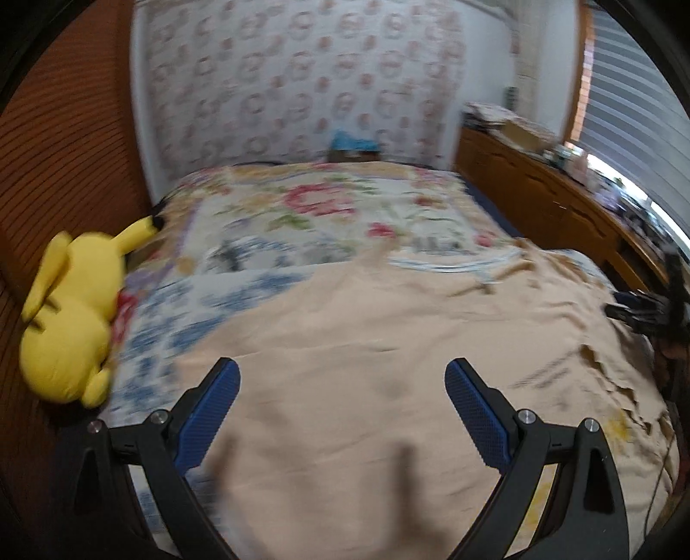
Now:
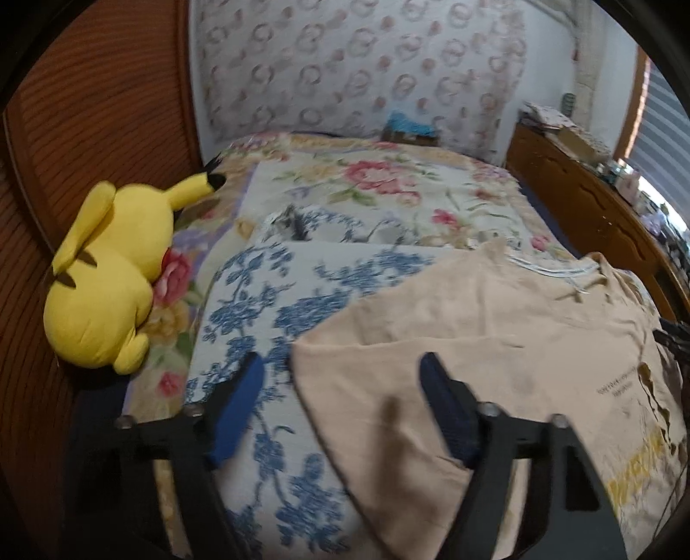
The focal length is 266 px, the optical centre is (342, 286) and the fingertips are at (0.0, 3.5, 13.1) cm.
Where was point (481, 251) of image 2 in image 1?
[358, 261]
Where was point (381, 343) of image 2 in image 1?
[241, 355]
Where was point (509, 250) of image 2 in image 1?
[397, 254]
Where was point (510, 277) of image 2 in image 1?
[390, 281]
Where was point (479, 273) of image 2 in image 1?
[351, 283]
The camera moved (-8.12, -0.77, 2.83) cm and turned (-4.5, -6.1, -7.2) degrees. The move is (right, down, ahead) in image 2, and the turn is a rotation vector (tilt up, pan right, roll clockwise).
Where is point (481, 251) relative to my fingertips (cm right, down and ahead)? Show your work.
Match in image 1: (358, 261)
Lens distortion: too large to triangulate
Estimated depth ≈ 21.4 cm
Right of the camera ≈ 12.5 cm
Down from the camera ≈ -3.1 cm
From the fingertips = (right, down, depth) - fingertips = (12.5, -3.1, 21.4) - (0.0, 3.5, 13.1) = (12.5, -6.6, 8.3) cm
Between the fingers? no
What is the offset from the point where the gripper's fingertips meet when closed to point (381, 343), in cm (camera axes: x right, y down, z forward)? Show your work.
Match in image 1: (241, 355)
Lens distortion: too large to triangulate
Estimated depth ≈ 15.6 cm
Right of the camera = (x - centre x) × depth / focal length = (381 - 342) × 15.6 / 266 = 2.3 cm
Down from the camera = (y - centre y) × depth / focal length = (343 - 286) × 15.6 / 266 = 3.3 cm
From the fingertips = (right, down, depth) - fingertips = (2.3, 3.3, 15.6) - (0.0, 3.5, 13.1) = (2.3, -0.2, 2.5) cm
Between the fingers? no
